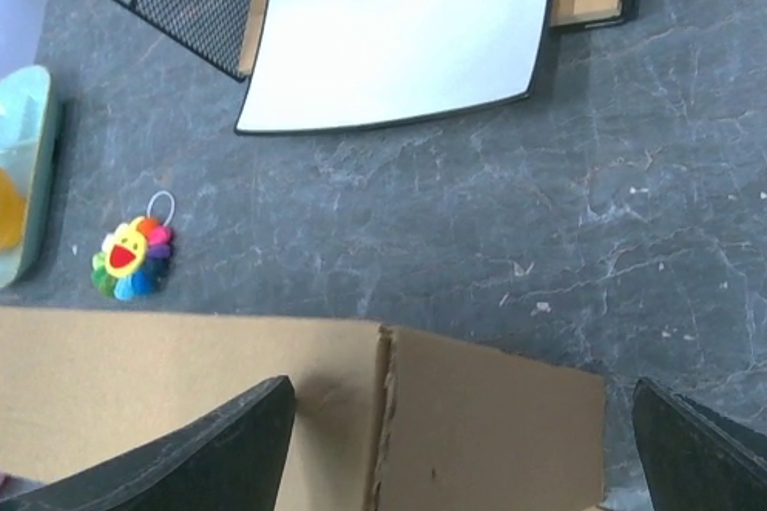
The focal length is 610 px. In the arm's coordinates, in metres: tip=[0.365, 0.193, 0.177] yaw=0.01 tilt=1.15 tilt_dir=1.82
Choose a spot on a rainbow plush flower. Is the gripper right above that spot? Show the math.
Rainbow plush flower: pixel (131, 258)
Going straight down, the gripper lands at: (624, 417)
Error right in the picture ≈ -0.364 m
Error up in the picture ≈ 0.130 m
Picture right, in the arm's axes = (cos(yaw), sin(yaw)) = (cos(0.01), sin(0.01)) = (1.000, 0.010)
Picture up, in the arm's axes = (-sin(yaw), cos(yaw)) = (-0.010, 1.000)
Move = error right × picture right + error up × picture up = -0.364 × (1.000, 0.010) + 0.130 × (-0.010, 1.000) = (-0.365, 0.126) m
Target = tip + move = (0.365, 0.193) + (-0.365, 0.126) = (0.000, 0.319) m
Distance to move = √((-0.365)² + 0.126²) = 0.386 m
Lined up (within 0.02 m)? 0.386 ≥ 0.02, so no
